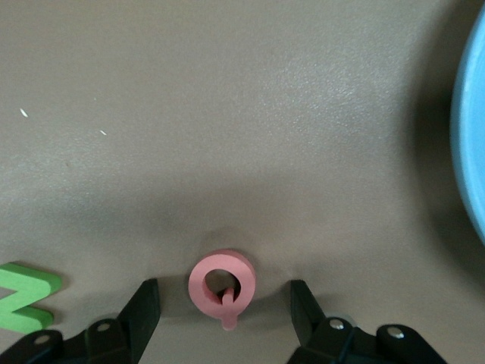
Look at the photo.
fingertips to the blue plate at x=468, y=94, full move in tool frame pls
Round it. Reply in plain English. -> Looks like 0.09 m to the right, 0.10 m up and 0.04 m back.
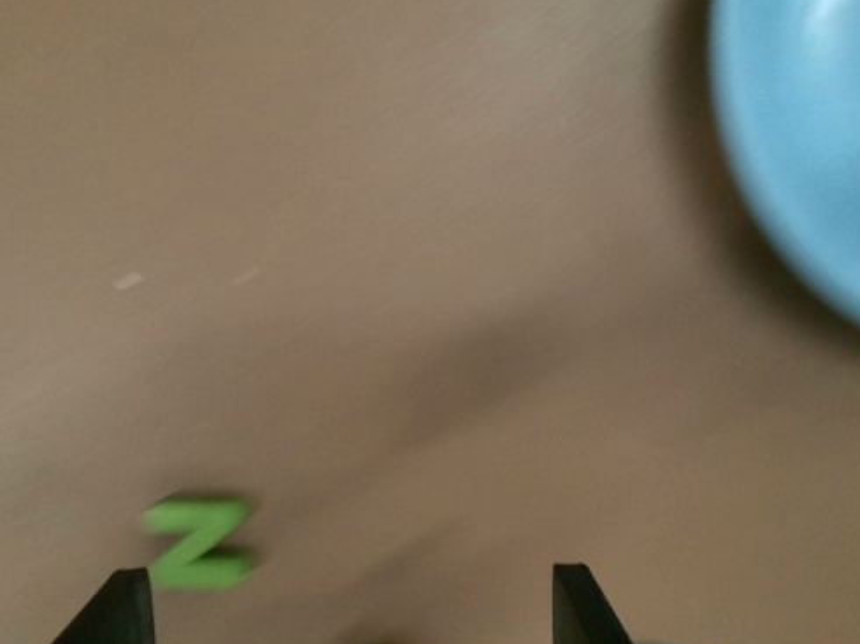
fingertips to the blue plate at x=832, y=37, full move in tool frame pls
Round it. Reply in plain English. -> Looks like 0.15 m to the right, 0.14 m up and 0.06 m forward.
